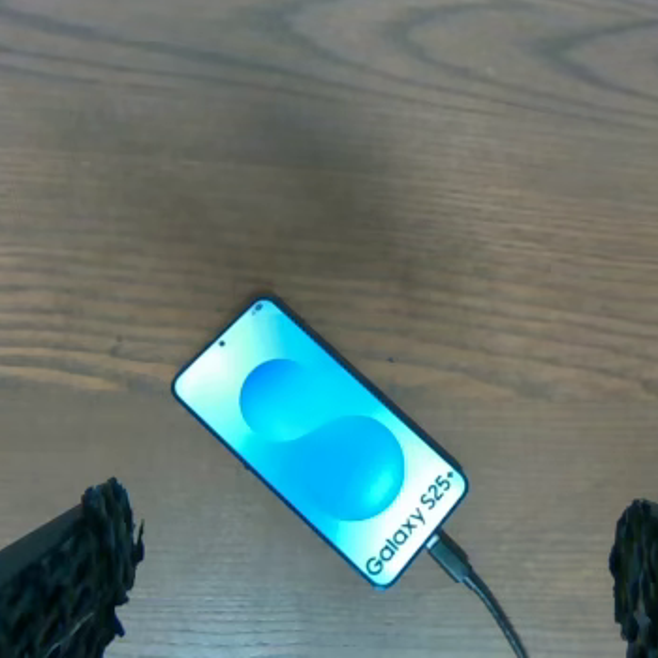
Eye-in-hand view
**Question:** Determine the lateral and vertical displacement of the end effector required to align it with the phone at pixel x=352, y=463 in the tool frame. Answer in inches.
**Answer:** Left: 0.5 inches, down: 5.5 inches

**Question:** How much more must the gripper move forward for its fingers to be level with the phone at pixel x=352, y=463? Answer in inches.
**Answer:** About 7.4 inches

